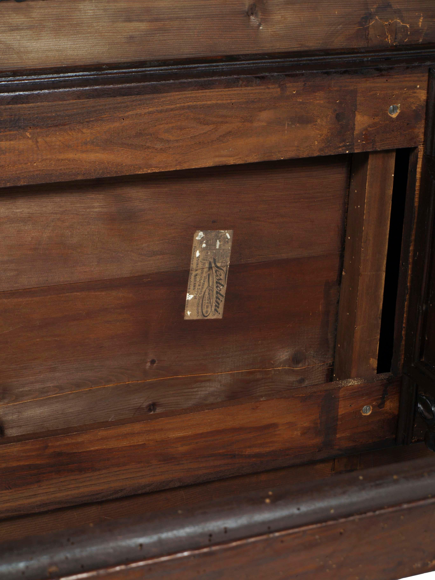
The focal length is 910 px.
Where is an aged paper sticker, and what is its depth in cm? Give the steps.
Pixel: (207, 274)
Edges: (201, 318), (215, 229)
Apparent size = √((215 - 201)² + (318 - 229)²) = 90 px
True size ≈ 9.8 cm
Depth = focal length · true size / apparent size = 910 · 9.8 / 90 = 99.1 cm
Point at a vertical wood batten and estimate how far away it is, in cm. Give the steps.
Pixel: (364, 265)
Edges: (353, 376), (376, 152)
Apparent size = √((376 - 353)² + (376 - 152)²) = 225 px
True size ≈ 25.5 cm
Depth = focal length · true size / apparent size = 910 · 25.5 / 225 = 103.1 cm
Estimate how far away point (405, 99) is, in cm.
95.0
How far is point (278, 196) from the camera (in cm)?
99.3
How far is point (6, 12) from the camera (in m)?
0.85
